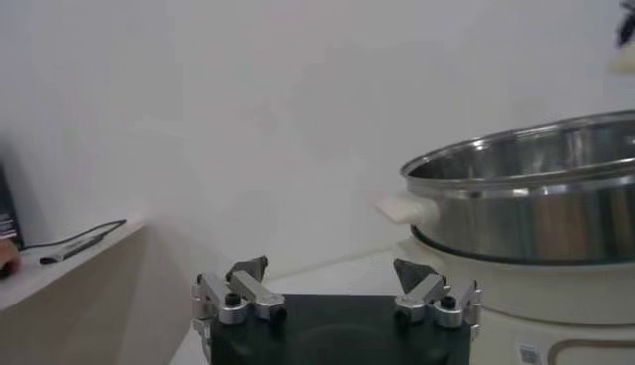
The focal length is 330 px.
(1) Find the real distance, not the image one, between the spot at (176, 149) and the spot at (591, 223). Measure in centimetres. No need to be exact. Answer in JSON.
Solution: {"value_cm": 66}
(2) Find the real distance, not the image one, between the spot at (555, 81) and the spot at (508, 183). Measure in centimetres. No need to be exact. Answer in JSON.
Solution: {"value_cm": 56}
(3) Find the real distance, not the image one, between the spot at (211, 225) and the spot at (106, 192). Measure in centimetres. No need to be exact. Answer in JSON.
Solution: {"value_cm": 23}
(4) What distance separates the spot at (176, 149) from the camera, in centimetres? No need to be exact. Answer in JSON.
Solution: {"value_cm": 67}
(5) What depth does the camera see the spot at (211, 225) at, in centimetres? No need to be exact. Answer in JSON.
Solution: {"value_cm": 70}
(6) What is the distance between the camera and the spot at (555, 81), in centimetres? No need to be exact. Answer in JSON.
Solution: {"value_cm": 66}
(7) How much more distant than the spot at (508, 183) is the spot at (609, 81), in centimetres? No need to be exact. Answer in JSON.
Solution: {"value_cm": 40}
